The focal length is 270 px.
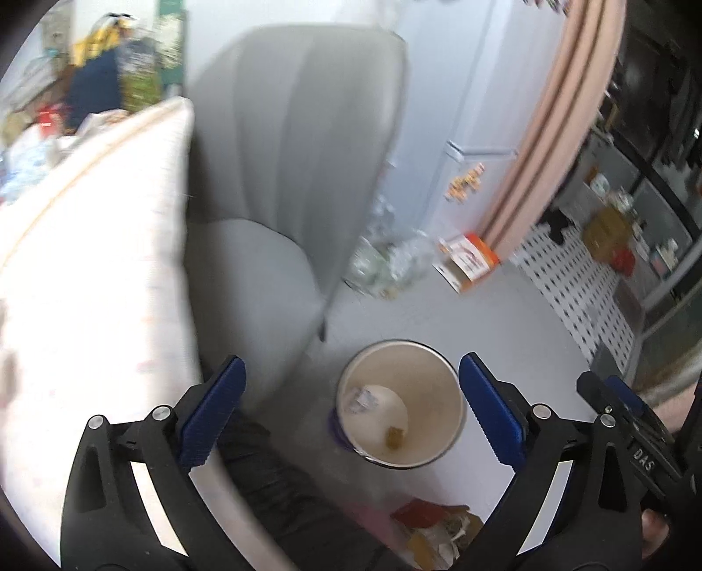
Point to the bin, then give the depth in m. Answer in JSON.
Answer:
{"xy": [452, 387], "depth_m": 0.476}

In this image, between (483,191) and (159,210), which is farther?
(483,191)

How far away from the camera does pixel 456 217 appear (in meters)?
1.035

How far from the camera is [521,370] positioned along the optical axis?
0.944 m

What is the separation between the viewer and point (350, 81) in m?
0.341

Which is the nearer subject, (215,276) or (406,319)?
(215,276)

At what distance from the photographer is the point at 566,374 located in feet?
3.087

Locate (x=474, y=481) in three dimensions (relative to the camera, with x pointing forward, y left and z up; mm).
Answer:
(672, -431, -696)

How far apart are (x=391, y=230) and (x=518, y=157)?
67.1 centimetres

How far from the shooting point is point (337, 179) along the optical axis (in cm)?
40.5

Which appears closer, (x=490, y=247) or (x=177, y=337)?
(x=177, y=337)

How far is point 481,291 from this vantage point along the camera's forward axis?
1.172 m

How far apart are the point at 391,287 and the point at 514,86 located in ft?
2.858

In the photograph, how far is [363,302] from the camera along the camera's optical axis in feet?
3.432

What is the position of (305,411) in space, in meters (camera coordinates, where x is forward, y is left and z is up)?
(0.780, 0.146, -0.413)

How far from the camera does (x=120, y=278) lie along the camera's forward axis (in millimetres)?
142

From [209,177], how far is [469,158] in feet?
2.548

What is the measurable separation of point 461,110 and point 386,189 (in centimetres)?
51.0
